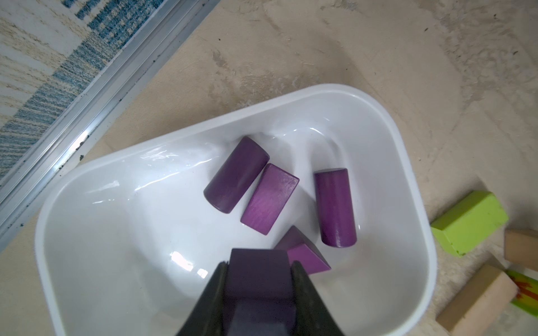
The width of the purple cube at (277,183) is 2.9 cm.
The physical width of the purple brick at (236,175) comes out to 2.8 cm.
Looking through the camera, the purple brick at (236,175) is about 15.3 cm away.
